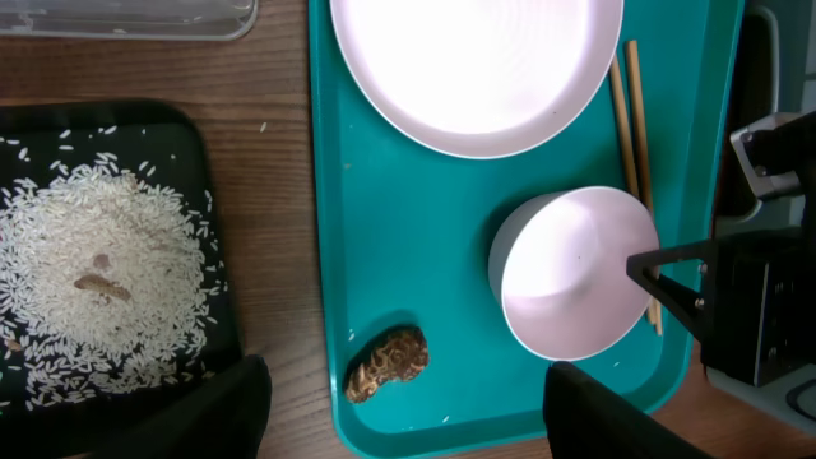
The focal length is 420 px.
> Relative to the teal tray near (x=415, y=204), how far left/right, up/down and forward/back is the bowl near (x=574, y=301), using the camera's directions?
126 millimeters to the right, then 74 millimeters down, then 38 millimeters forward.
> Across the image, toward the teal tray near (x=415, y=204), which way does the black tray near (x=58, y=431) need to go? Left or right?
Right.
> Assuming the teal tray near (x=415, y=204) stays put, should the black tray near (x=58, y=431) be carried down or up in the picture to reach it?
Up.
